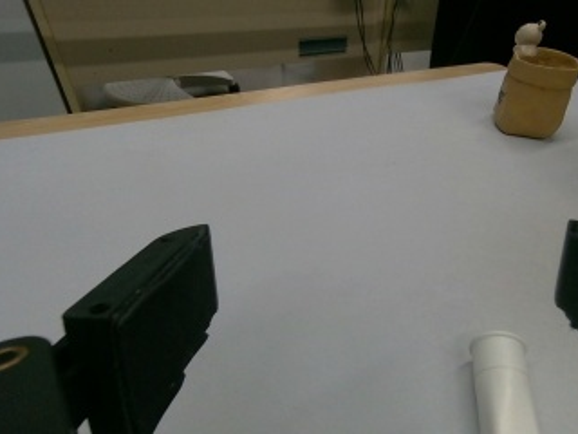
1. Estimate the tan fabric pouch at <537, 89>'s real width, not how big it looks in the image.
3 inches
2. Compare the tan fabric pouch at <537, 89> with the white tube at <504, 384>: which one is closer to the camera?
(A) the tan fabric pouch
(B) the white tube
(B) the white tube
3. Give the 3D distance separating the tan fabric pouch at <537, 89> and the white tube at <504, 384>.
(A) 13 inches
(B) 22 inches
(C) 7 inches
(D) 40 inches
(A) 13 inches
